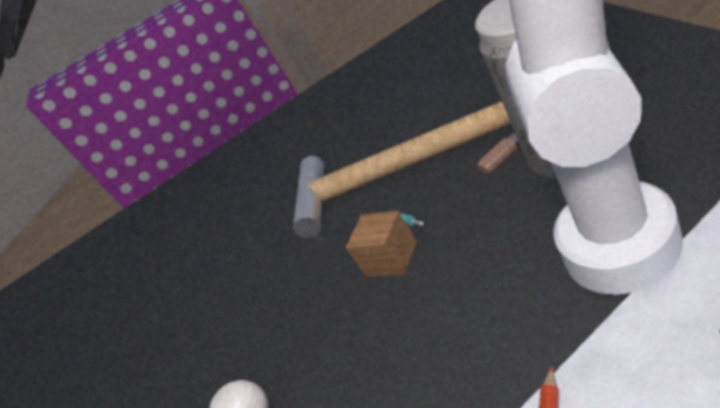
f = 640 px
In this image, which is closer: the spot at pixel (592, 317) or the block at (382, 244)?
The spot at pixel (592, 317).
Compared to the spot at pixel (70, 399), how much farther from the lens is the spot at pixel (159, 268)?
10.7 centimetres.
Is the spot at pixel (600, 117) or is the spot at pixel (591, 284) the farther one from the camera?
The spot at pixel (591, 284).
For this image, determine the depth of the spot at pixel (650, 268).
40.4 centimetres.
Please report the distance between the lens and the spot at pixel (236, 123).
149.6 centimetres.
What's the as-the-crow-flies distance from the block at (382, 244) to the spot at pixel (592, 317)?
18.1 centimetres.
